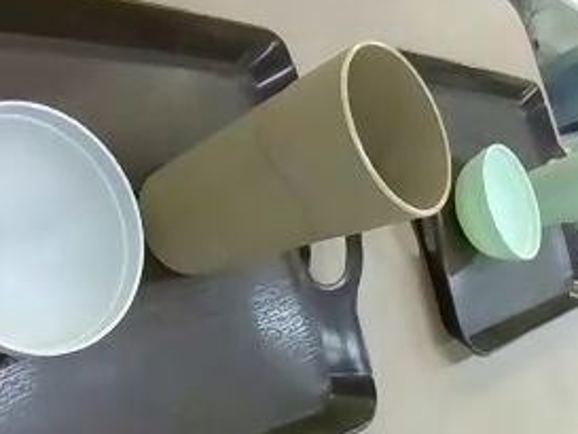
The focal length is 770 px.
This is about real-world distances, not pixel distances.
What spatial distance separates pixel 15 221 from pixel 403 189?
0.198 metres

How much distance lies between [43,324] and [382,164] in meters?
0.194

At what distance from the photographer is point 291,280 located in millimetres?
590

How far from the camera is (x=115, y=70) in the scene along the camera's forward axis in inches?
19.29

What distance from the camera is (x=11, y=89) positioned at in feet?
1.358

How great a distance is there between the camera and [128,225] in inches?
15.39

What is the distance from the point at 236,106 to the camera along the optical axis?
588mm

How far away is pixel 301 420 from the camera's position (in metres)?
0.535

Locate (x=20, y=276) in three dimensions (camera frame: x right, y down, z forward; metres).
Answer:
(-0.131, 0.026, 0.357)

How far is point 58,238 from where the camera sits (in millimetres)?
375

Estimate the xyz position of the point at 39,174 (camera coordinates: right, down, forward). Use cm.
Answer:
(-12.6, -2.3, 37.6)

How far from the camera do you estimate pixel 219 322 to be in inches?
20.14

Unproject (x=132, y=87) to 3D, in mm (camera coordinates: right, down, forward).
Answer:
(-103, -87, 499)

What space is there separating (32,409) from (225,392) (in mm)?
154

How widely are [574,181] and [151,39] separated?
519mm

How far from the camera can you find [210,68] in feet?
1.868
